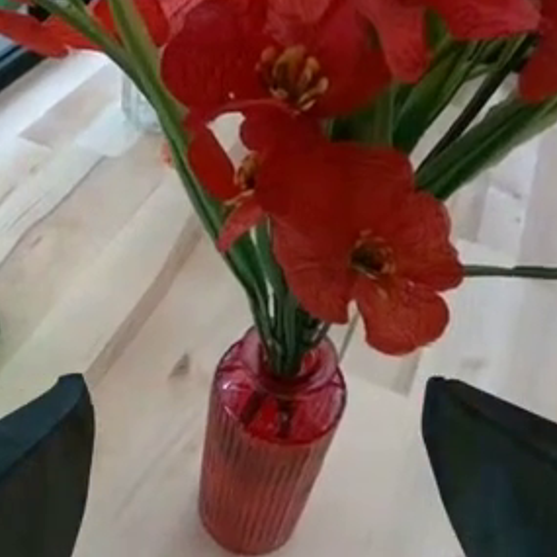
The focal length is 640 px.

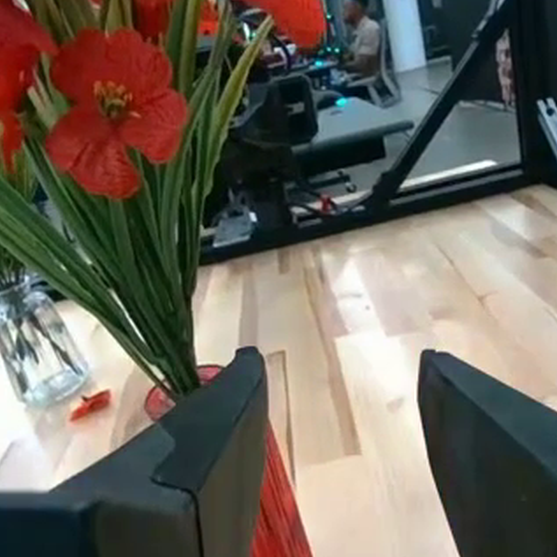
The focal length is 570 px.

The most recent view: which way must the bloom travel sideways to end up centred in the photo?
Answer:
right
